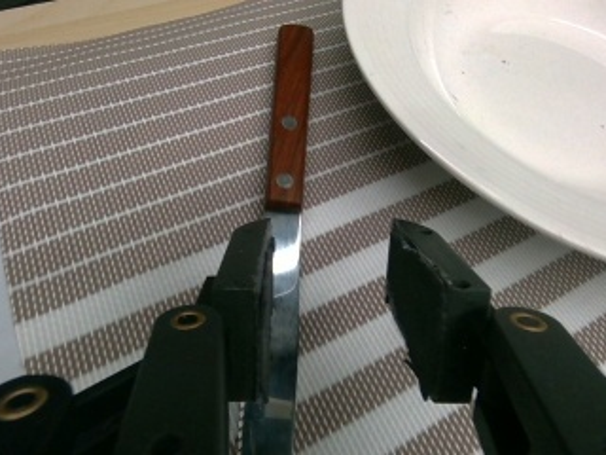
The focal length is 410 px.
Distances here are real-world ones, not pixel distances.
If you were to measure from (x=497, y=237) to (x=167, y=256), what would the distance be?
117mm

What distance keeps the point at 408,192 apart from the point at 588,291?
0.230 ft

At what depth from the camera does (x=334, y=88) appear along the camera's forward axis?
181mm

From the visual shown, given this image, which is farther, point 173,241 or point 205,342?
point 173,241

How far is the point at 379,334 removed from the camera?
12.9 cm

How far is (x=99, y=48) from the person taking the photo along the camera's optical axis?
19.3 centimetres

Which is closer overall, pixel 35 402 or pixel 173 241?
pixel 35 402

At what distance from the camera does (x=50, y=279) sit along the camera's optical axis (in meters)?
0.127

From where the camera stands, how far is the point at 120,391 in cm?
6.3

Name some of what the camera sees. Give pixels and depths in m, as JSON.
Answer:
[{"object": "striped placemat", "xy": [112, 190], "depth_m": 0.145}, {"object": "reddish wooden handle", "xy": [288, 114], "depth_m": 0.159}, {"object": "white plate", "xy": [557, 114], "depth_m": 0.176}]

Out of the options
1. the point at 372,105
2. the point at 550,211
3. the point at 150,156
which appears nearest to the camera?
the point at 550,211

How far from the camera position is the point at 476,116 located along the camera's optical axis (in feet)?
0.560

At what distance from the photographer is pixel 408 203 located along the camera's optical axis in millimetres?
154

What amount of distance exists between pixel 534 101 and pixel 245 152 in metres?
0.127

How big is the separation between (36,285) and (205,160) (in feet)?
0.228

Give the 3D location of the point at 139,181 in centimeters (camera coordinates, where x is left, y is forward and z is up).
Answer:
(5.9, 14.8, 1.7)

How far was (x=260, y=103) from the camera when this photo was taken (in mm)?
172

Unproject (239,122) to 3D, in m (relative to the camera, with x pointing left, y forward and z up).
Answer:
(0.026, 0.166, 0.042)
